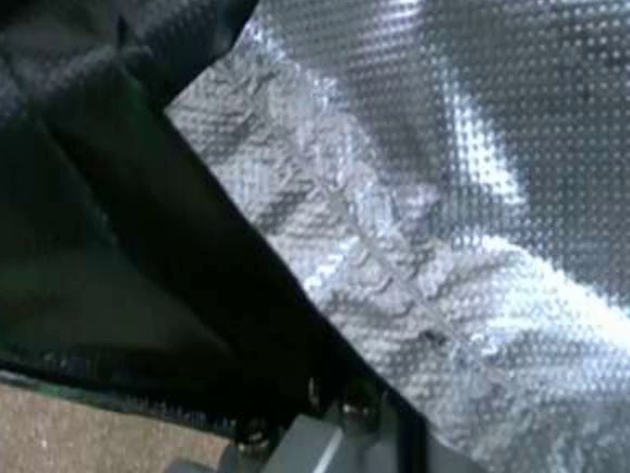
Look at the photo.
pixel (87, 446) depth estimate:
31.9 centimetres
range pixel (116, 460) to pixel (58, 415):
4.0 centimetres
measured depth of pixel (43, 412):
32.1 centimetres
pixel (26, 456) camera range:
31.7 centimetres
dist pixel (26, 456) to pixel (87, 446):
3.4 centimetres
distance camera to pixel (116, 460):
31.8 centimetres
